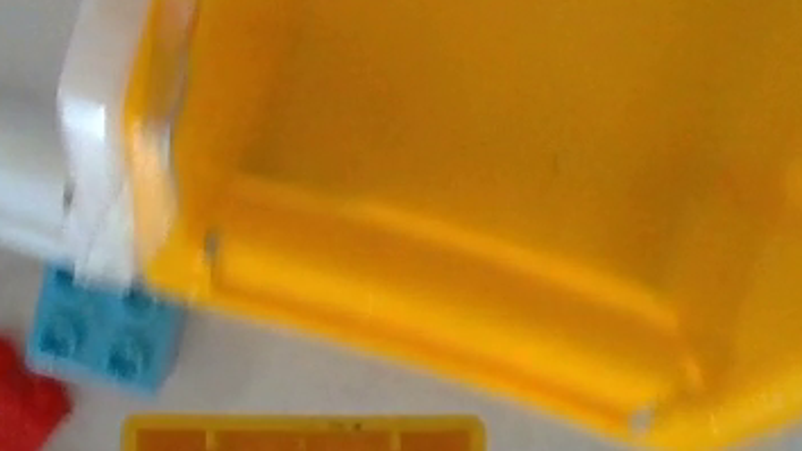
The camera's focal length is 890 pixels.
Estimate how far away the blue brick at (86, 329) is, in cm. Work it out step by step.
True size ≈ 3.2 cm
Edges: (37, 316), (175, 353)
Apparent size = √((175 − 37)² + (353 − 316)²) = 143 px
Distance = focal length × true size ÷ apparent size = 890 × 3.2 ÷ 143 = 19.9 cm
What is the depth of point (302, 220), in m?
0.191
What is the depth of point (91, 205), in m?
0.160
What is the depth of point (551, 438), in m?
0.212
